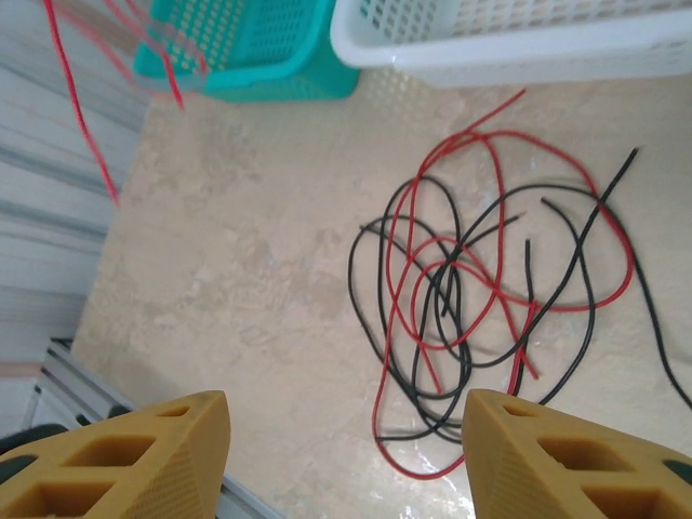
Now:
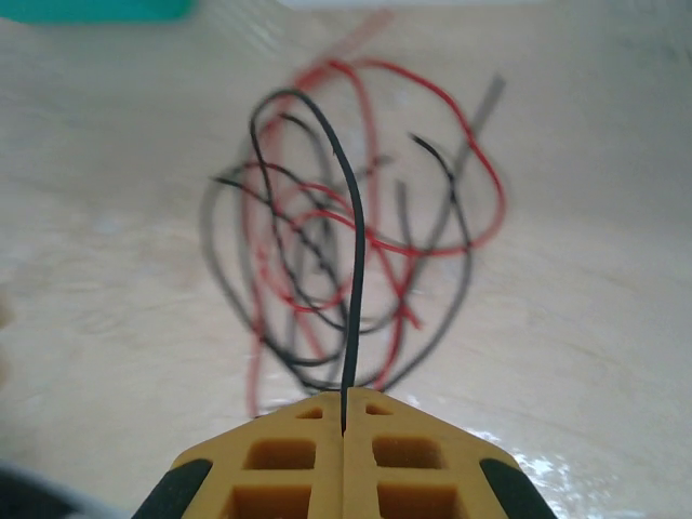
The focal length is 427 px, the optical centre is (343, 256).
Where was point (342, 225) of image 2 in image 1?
[469, 275]
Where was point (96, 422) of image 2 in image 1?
[246, 419]
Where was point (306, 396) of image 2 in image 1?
[424, 425]
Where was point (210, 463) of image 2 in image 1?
on the gripper
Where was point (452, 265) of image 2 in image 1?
[573, 321]
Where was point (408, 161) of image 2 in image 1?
[535, 222]
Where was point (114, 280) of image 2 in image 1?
[272, 304]
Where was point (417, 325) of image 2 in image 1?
[536, 375]
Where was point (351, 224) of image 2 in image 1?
[478, 274]
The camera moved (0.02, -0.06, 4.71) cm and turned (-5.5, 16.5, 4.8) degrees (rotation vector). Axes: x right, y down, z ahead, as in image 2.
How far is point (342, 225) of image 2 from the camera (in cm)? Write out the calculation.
Same point in image 1: (469, 275)
Lens distortion: small
Without the rotation = (469, 275) rotated by (5.5, -16.5, -4.8) degrees = (342, 229)
Shift in y = 229 - 225 = 4 px, too small to triangulate
Depth ≈ 29.4 cm
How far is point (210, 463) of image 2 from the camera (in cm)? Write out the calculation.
Same point in image 1: it moves with the camera, so can't triangulate
Depth ≈ 6.3 cm
